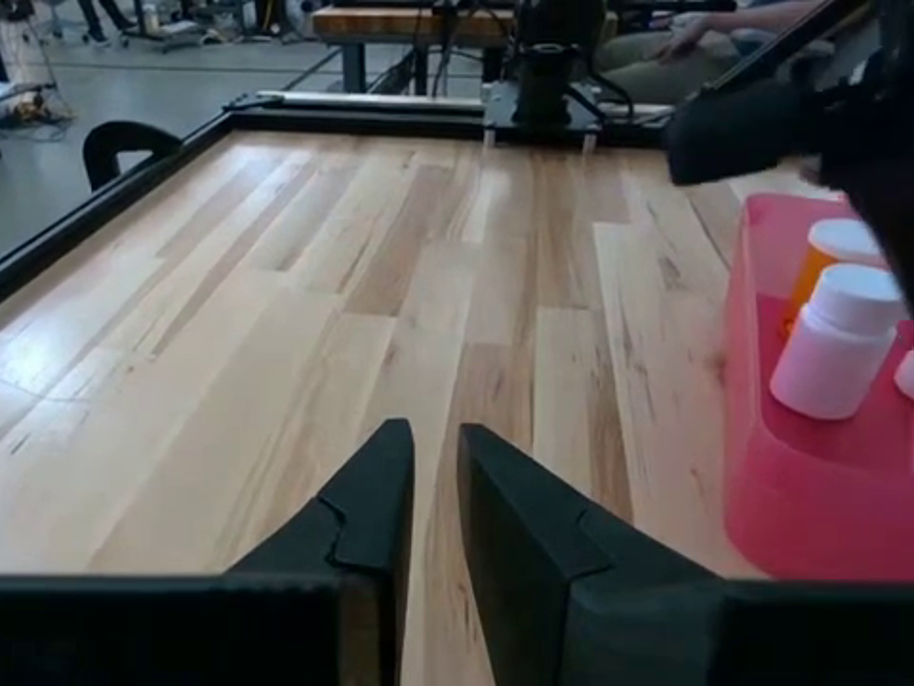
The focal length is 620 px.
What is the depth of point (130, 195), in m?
0.569
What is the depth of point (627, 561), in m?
0.061
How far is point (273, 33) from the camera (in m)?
5.546
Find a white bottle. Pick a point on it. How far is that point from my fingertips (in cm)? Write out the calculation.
Where the fingertips would meet: at (442, 457), depth ≈ 11.0 cm
White bottle: at (844, 332), depth ≈ 28.6 cm
Ahead = object depth − fingertip depth = 28.6 − 11.0 = 17.6 cm
Right of the fingertips ≈ 20.5 cm
Down from the fingertips ≈ -2.7 cm
Total distance = √(ahead² + right² + down²) = √(17.6² + 20.5² + (-2.7)²) = 27.2 cm
